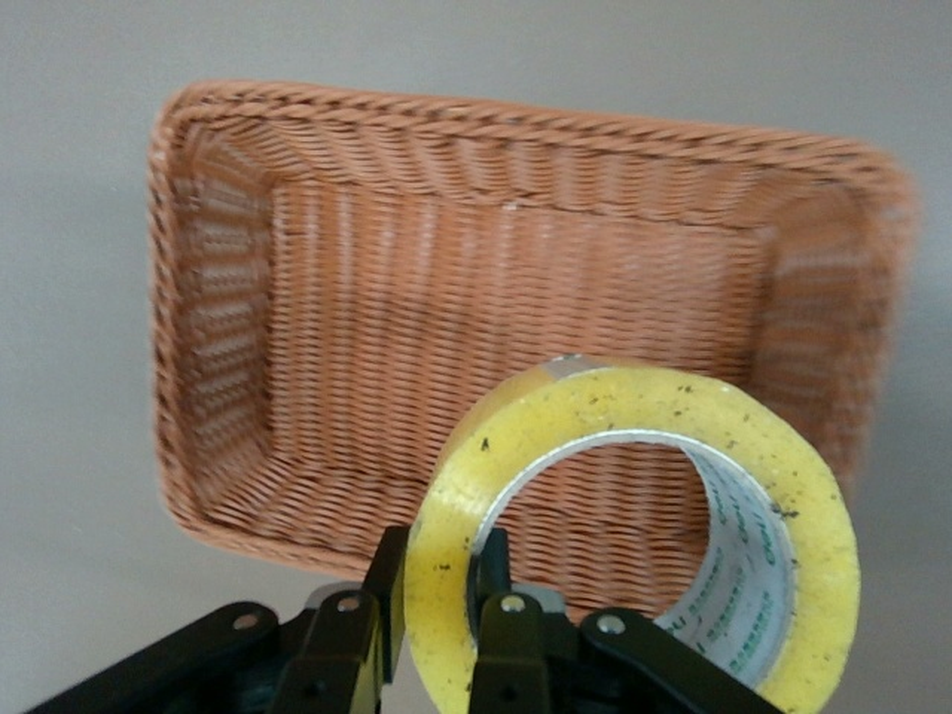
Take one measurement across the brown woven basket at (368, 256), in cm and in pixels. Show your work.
True size ≈ 34.6 cm
Opposite edges: (155, 314), (878, 380)
Apparent size = sqrt((878 - 155)^2 + (380 - 314)^2) = 726 px
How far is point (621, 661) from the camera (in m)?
0.101
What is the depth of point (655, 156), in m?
0.253
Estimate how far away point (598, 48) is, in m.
0.289
